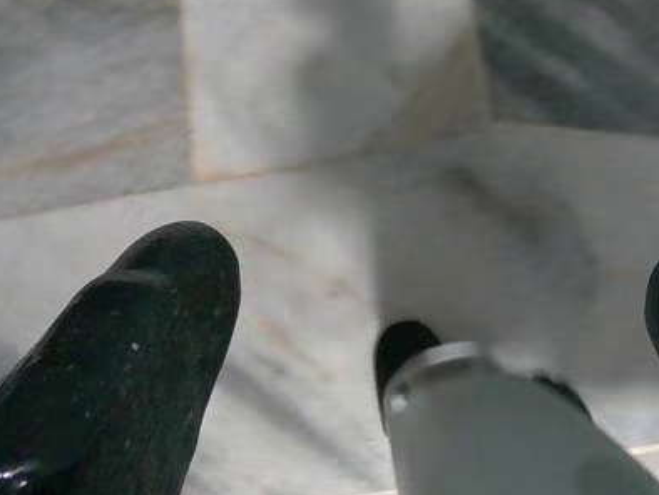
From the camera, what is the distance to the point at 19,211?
0.699 m

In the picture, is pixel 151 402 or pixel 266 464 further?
pixel 266 464

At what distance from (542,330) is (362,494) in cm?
22.5

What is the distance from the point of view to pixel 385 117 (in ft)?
2.131

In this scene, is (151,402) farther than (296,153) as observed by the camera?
No

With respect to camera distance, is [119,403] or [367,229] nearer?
[119,403]

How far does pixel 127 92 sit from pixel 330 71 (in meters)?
0.203

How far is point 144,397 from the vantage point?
71 mm

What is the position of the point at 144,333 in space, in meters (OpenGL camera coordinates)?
(-0.019, -0.009, -0.073)

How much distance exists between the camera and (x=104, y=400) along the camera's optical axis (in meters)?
0.065

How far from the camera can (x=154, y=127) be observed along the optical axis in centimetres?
68.3

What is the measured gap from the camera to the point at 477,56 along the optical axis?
0.640 m

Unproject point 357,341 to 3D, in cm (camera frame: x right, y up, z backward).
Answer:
(2.8, -8.8, -64.3)

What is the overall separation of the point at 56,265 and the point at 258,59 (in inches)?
11.11

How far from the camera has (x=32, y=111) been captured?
0.701m

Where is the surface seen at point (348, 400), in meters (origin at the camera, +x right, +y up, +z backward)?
(0.020, -0.141, -0.642)

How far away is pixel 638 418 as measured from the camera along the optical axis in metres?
0.611

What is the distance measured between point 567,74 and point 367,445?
1.313ft

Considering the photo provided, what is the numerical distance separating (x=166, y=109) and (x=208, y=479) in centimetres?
35.6

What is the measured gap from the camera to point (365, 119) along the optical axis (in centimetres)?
65.2

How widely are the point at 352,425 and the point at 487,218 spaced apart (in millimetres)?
231
